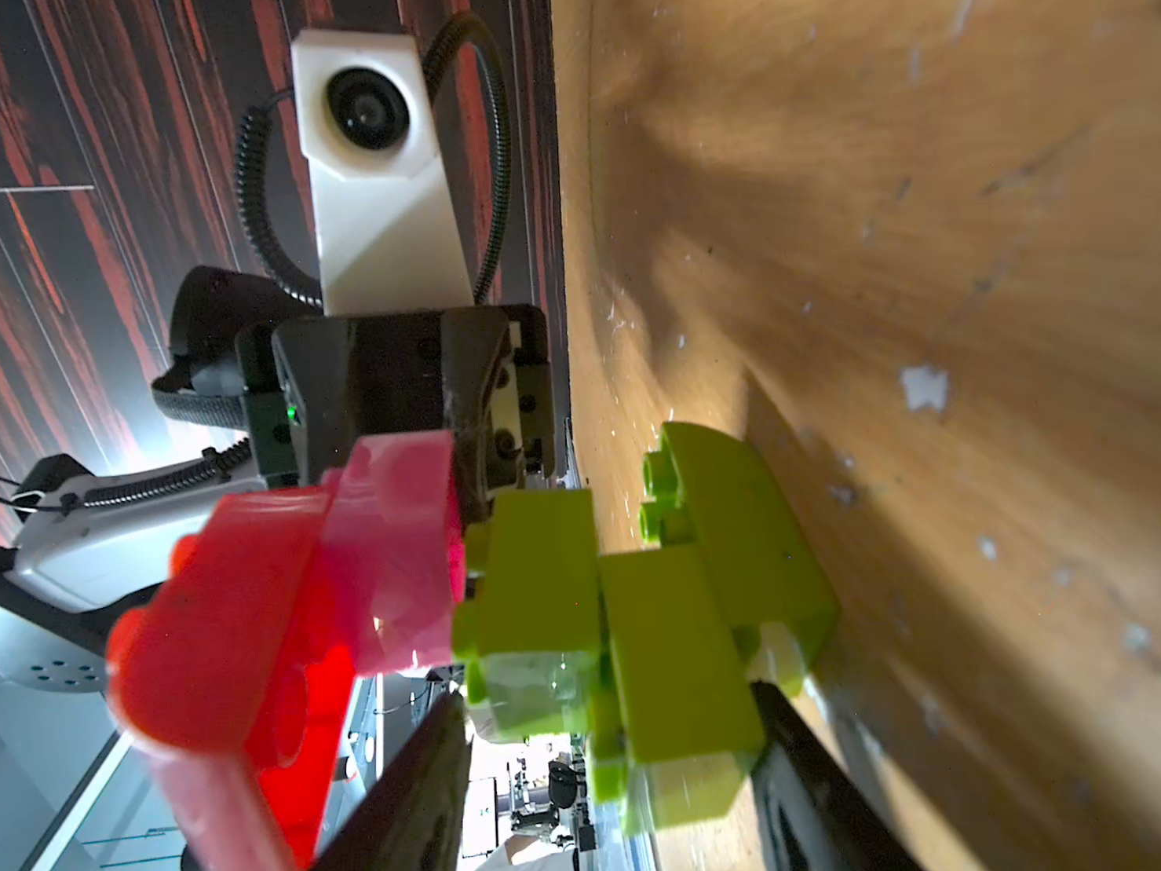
Q1. How wide should I open the fingers to get around the lime green lego brick @ (693, 731)? Use meters.
A1. 0.018 meters.

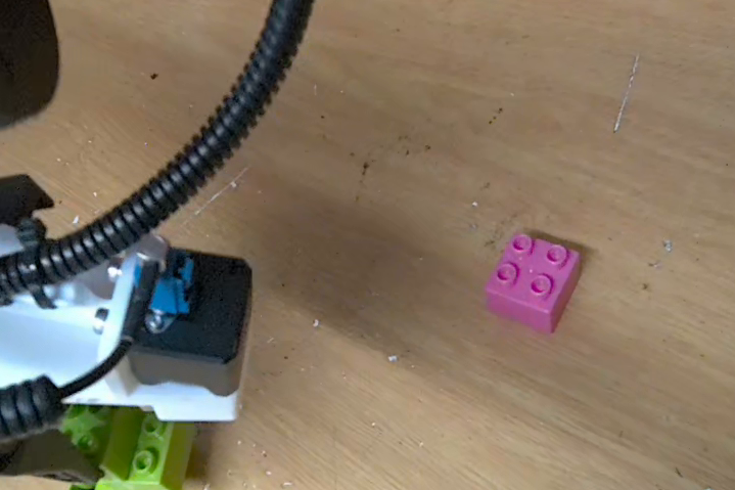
Q2. How wide should I open the fingers to get around the pink studded plastic brick @ (530, 288)?
A) 0.032 meters B) 0.016 meters C) 0.067 meters D) 0.140 meters
A2. A) 0.032 meters

